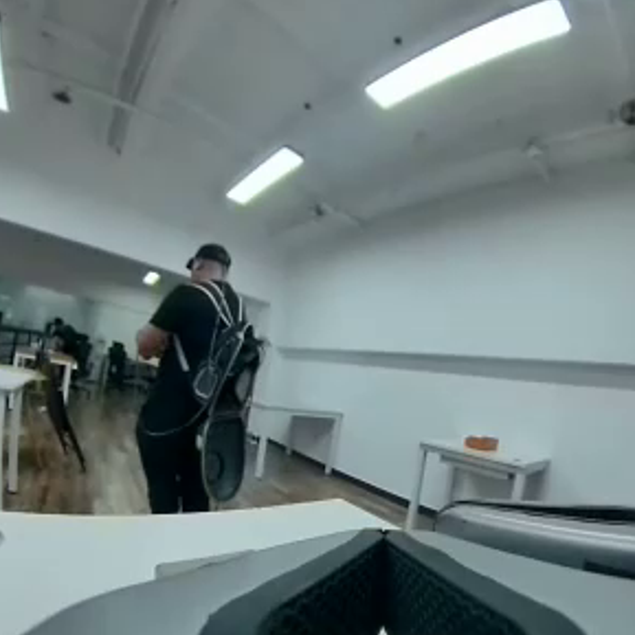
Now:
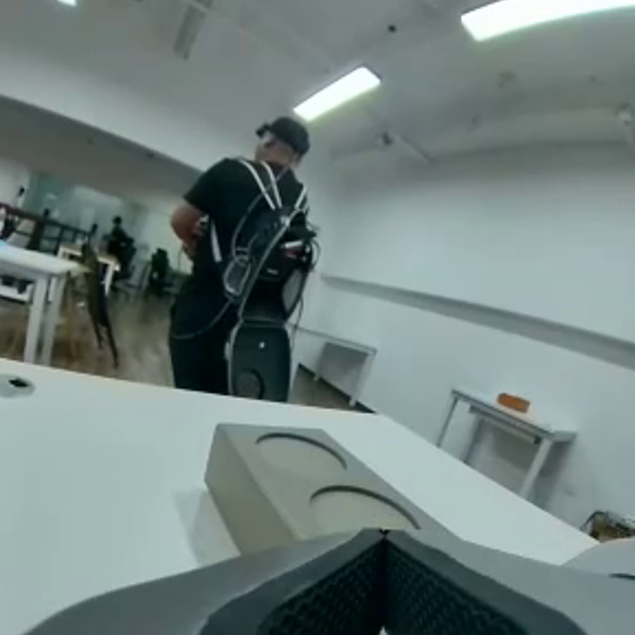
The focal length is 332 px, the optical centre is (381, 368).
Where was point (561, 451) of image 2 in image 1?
[537, 482]
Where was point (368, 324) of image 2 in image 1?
[329, 390]
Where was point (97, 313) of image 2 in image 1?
[59, 420]
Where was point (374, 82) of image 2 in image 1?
[297, 160]
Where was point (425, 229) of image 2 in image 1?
[369, 290]
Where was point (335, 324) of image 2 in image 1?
[298, 396]
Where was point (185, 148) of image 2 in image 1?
[129, 243]
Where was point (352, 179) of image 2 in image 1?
[293, 252]
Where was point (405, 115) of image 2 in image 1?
[331, 186]
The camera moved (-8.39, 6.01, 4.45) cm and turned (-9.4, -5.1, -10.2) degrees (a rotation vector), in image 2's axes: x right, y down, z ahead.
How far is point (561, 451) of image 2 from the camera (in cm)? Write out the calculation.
Match in image 1: (537, 482)
Lens distortion: too large to triangulate
Depth ≈ 223.3 cm
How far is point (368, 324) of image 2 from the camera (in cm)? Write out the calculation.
Match in image 1: (329, 390)
Lens distortion: small
Without the rotation = (329, 390) rotated by (9.4, 5.1, 10.2) degrees = (360, 329)
Parallax in x = 360 − 368 = -8 px, too small to triangulate
Depth ≈ 389.7 cm
